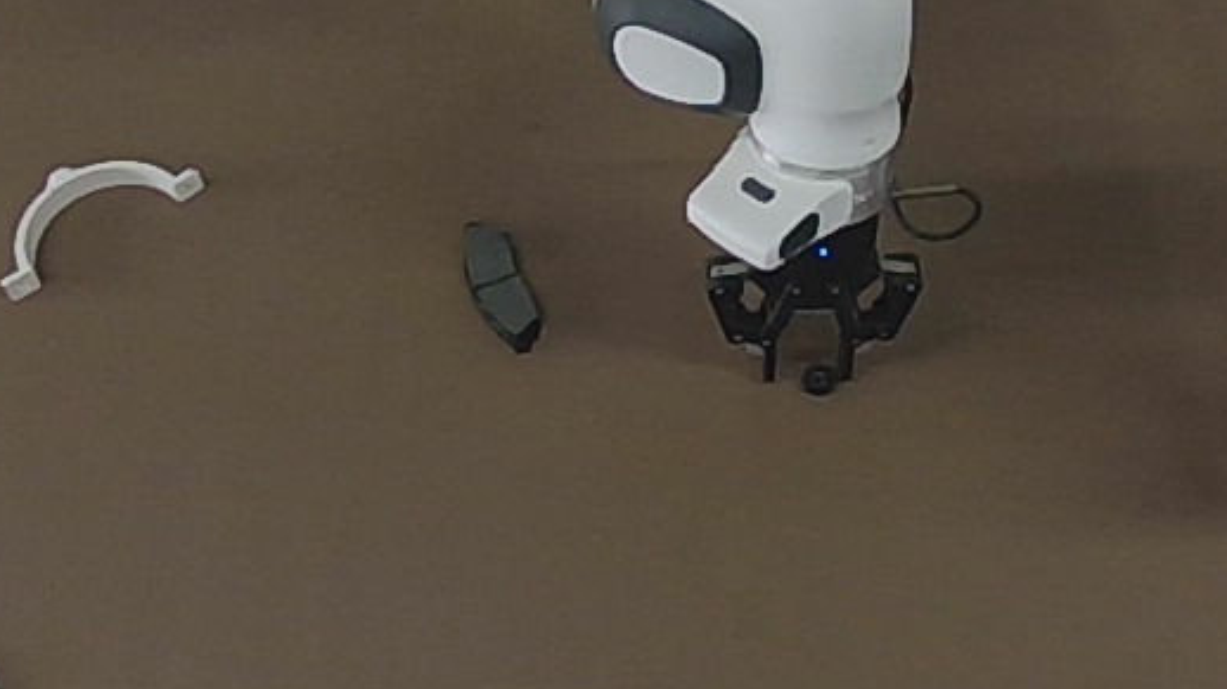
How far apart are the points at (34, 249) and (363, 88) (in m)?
0.265
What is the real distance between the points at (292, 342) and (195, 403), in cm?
7.5
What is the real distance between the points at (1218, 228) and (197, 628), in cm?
75.2
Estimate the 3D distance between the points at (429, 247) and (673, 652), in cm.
35.0
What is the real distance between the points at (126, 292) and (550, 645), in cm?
40.2
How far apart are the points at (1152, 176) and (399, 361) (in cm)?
57.4
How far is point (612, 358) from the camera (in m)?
1.002
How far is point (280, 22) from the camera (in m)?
1.177
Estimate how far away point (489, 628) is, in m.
0.890
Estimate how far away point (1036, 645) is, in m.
0.892
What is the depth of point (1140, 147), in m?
1.124
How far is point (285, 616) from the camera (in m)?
0.893
